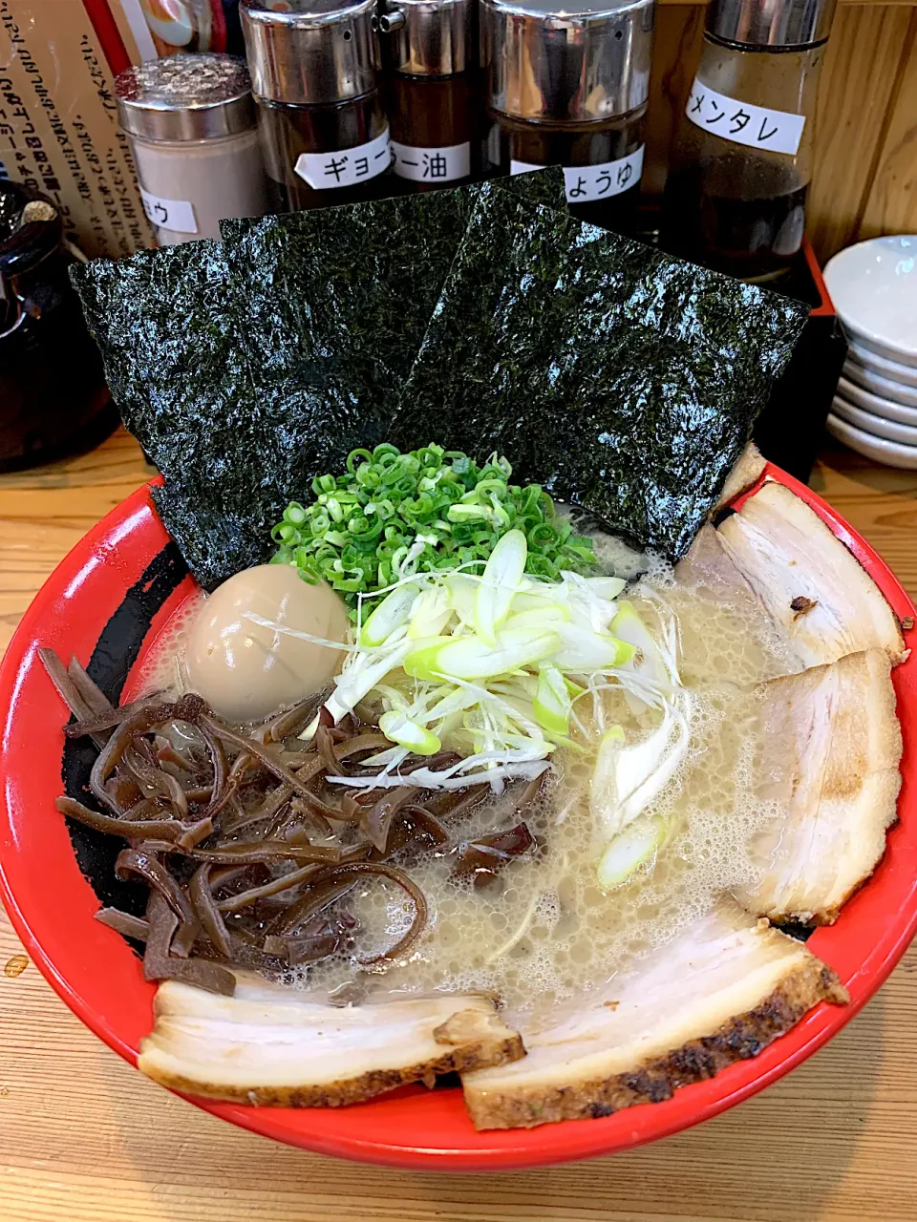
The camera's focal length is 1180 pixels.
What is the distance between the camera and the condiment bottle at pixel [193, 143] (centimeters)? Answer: ~38.1 cm.
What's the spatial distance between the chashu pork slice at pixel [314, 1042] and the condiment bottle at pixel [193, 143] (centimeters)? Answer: ~27.9 cm.
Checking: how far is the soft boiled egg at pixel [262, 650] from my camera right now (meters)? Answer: ~0.343 m.
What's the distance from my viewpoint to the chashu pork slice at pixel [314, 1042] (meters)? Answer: ~0.266 m.
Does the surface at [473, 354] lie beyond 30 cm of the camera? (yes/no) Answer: Yes.
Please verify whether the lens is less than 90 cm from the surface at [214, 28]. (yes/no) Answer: Yes.
